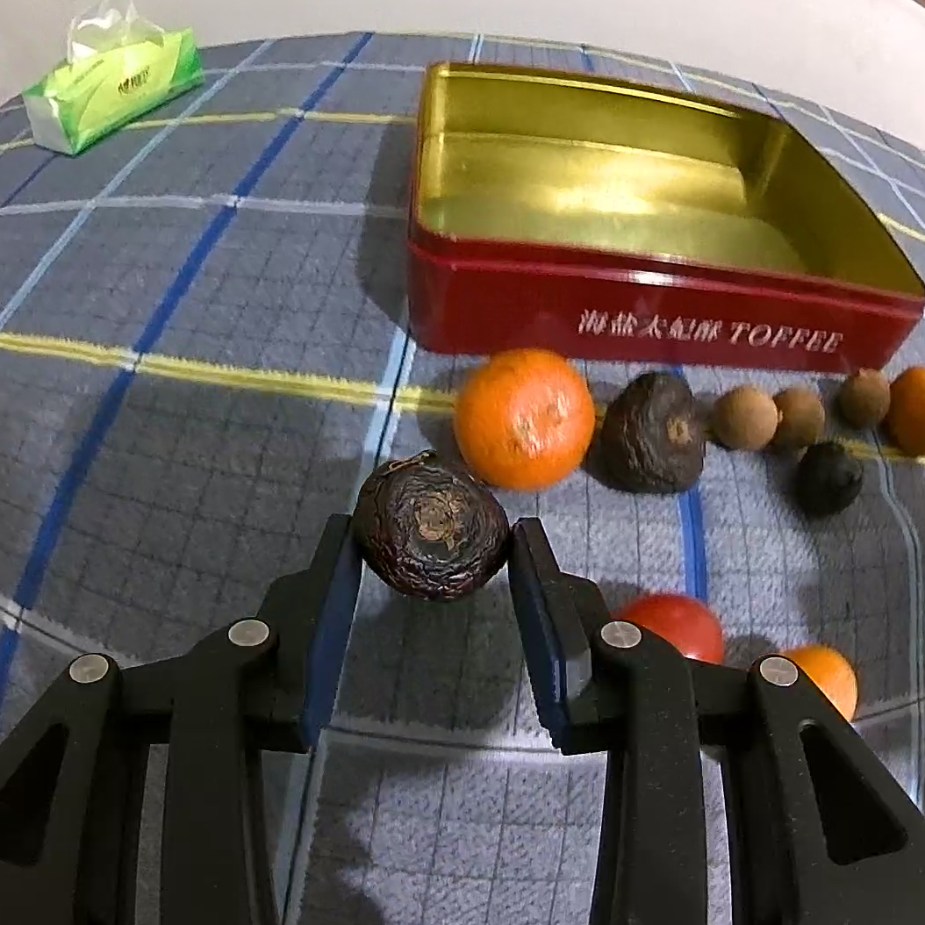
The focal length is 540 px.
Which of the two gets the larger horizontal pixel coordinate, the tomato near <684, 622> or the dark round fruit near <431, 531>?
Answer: the tomato
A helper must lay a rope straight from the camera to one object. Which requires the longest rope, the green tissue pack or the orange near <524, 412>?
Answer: the green tissue pack
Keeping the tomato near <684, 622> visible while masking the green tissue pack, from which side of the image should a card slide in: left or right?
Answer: left
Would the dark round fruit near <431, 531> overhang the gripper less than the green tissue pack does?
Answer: yes
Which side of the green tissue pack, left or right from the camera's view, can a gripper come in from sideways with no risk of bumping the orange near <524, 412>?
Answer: left
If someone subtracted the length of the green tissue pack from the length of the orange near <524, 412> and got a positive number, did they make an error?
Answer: yes
